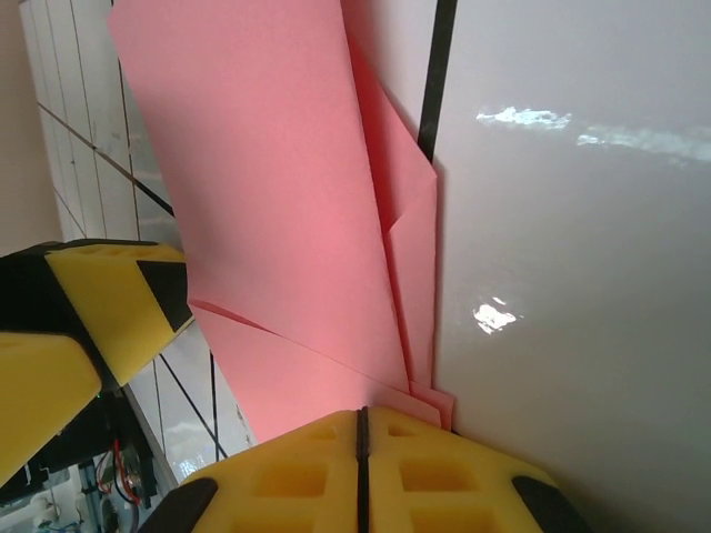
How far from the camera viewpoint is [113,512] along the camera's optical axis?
421 millimetres

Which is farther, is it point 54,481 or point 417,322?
point 54,481

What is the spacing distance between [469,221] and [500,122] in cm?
1.5

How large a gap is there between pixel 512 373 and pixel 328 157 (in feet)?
0.169

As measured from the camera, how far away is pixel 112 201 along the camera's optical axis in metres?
0.283

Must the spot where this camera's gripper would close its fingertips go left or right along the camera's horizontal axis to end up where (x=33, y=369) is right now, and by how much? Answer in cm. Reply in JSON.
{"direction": "left", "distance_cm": 7.2}

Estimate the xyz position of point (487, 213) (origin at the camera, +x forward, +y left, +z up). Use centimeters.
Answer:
(6.6, -2.0, 0.9)

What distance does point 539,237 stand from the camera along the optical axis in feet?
0.198

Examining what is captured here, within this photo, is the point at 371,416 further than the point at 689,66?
Yes

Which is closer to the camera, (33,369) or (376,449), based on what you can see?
(376,449)

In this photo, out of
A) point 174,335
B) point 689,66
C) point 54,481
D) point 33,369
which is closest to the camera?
point 689,66

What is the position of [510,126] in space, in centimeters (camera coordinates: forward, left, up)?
(6.1, -2.2, 2.0)

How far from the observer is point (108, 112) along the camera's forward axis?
0.808 feet

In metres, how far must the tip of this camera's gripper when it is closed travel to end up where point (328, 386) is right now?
0.019

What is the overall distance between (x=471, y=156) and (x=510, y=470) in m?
0.047

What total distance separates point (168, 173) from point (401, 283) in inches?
3.82

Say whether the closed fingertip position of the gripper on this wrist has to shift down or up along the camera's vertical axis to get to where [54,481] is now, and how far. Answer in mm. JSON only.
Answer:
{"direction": "down", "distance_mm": 153}

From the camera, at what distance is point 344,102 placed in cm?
7.9

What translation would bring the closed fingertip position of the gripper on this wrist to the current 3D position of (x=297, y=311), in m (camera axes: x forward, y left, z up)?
(0.018, 0.017, 0.024)

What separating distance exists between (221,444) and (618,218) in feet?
0.628

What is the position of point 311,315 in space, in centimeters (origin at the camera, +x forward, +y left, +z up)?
(10.6, 1.0, -1.1)

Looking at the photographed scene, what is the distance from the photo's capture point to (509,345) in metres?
0.068

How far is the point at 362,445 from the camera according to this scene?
7.7cm

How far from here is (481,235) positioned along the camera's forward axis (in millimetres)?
68

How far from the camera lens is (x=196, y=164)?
0.126m

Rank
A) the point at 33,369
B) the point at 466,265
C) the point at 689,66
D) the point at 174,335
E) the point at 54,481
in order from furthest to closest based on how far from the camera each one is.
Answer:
the point at 54,481 > the point at 174,335 > the point at 33,369 > the point at 466,265 > the point at 689,66

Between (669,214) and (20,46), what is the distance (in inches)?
26.10
